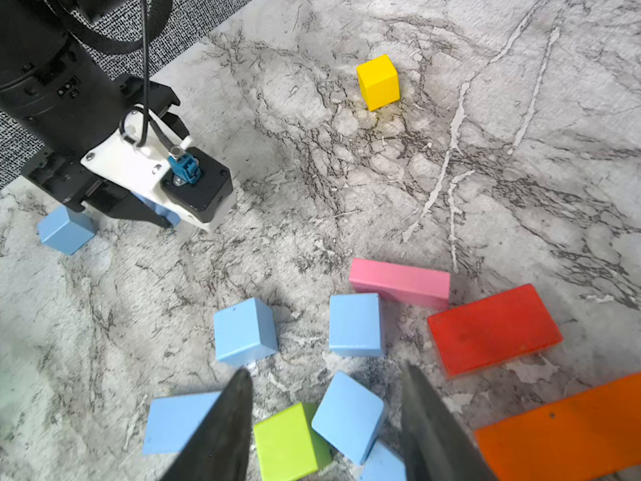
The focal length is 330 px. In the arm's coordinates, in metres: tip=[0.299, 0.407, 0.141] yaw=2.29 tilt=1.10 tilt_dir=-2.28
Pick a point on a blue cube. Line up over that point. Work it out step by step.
Blue cube: pixel (350, 414)
Spot straight below the gripper: (376, 417)
Error right in the picture: about -0.014 m
Error up in the picture: about 0.001 m
Picture right, in the arm's axes = (cos(yaw), sin(yaw)) = (cos(2.29), sin(2.29)) = (-0.659, 0.752)
Picture up, in the arm's axes = (-sin(yaw), cos(yaw)) = (-0.752, -0.659)
Move = error right * picture right + error up * picture up = -0.014 * (-0.659, 0.752) + 0.001 * (-0.752, -0.659) = (0.008, -0.011) m
New position = tip + move = (0.299, 0.407) + (0.008, -0.011) = (0.307, 0.396) m
Distance to move = sqrt(0.008^2 + (-0.011)^2) = 0.014 m
Already lined up (within 0.02 m)? 0.014 < 0.02, so yes
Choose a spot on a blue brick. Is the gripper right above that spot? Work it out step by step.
Blue brick: pixel (356, 338)
Spot straight below the gripper: (376, 417)
Error right in the picture: about -0.009 m
Error up in the picture: about 0.037 m
Picture right, in the arm's axes = (cos(yaw), sin(yaw)) = (cos(2.29), sin(2.29)) = (-0.659, 0.752)
Picture up, in the arm's axes = (-sin(yaw), cos(yaw)) = (-0.752, -0.659)
Move = error right * picture right + error up * picture up = -0.009 * (-0.659, 0.752) + 0.037 * (-0.752, -0.659) = (-0.022, -0.031) m
New position = tip + move = (0.299, 0.407) + (-0.022, -0.031) = (0.277, 0.376) m
Distance to move = sqrt((-0.022)^2 + (-0.031)^2) = 0.038 m
Lined up (within 0.02 m)? 0.038 >= 0.02, so no
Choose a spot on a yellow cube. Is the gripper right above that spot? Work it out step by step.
Yellow cube: pixel (376, 72)
Spot straight below the gripper: (376, 417)
Error right in the picture: about 0.021 m
Error up in the picture: about 0.253 m
Picture right, in the arm's axes = (cos(yaw), sin(yaw)) = (cos(2.29), sin(2.29)) = (-0.659, 0.752)
Picture up, in the arm's axes = (-sin(yaw), cos(yaw)) = (-0.752, -0.659)
Move = error right * picture right + error up * picture up = 0.021 * (-0.659, 0.752) + 0.253 * (-0.752, -0.659) = (-0.204, -0.151) m
New position = tip + move = (0.299, 0.407) + (-0.204, -0.151) = (0.095, 0.256) m
Distance to move = sqrt((-0.204)^2 + (-0.151)^2) = 0.254 m
Lined up (within 0.02 m)? 0.254 >= 0.02, so no
